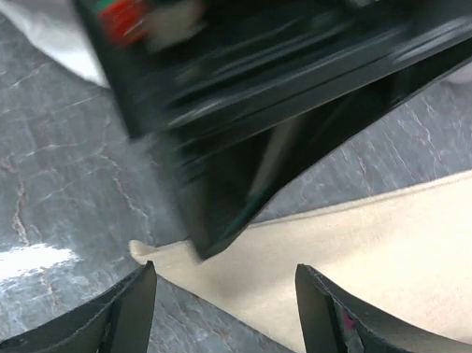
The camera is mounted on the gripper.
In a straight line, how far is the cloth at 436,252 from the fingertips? 0.199 meters
